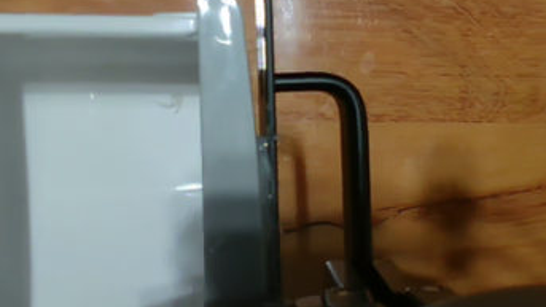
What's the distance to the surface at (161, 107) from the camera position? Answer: around 261 millimeters
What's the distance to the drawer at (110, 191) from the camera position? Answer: around 260 millimeters
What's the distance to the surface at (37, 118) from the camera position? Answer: around 256 millimeters
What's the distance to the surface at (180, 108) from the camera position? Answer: around 262 millimeters
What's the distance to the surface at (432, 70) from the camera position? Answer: around 373 millimeters
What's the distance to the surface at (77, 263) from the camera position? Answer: around 261 millimeters
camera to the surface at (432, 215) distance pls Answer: around 378 millimeters
